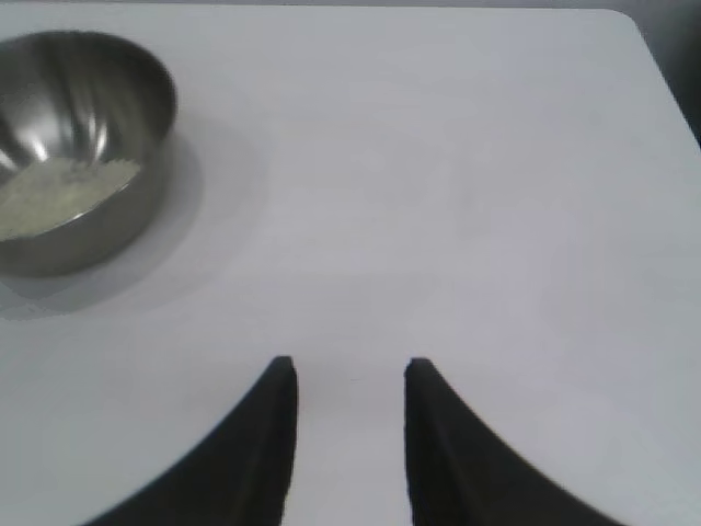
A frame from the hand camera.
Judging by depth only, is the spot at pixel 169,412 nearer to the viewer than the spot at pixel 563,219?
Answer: yes
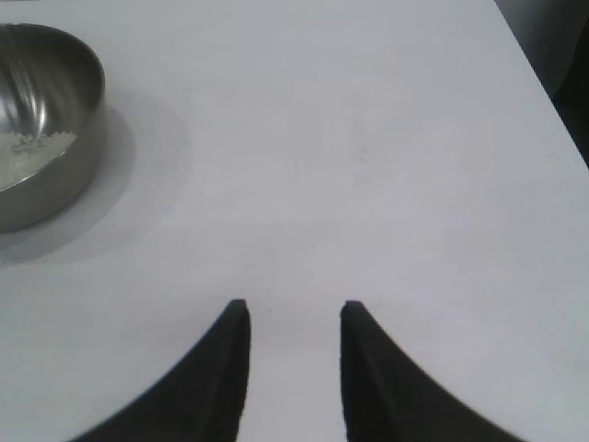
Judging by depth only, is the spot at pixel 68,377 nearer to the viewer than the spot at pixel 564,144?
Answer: yes
